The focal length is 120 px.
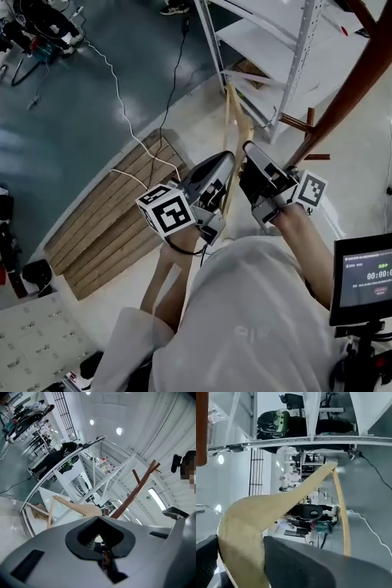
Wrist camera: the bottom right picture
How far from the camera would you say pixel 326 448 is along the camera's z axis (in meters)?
1.598

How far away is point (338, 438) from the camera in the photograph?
0.775 meters

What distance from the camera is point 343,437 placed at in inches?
30.33

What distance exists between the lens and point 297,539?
17.932 feet
